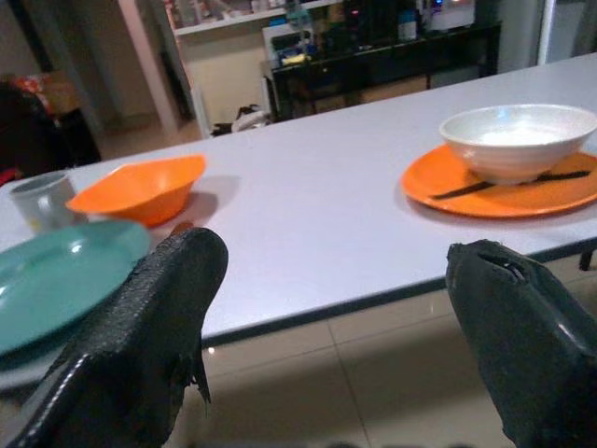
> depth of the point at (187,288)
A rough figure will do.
8 centimeters.
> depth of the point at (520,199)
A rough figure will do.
42 centimeters.
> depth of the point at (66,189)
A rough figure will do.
50 centimeters.
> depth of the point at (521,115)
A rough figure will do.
49 centimeters.
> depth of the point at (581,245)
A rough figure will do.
35 centimeters.
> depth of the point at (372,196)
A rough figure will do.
49 centimeters.
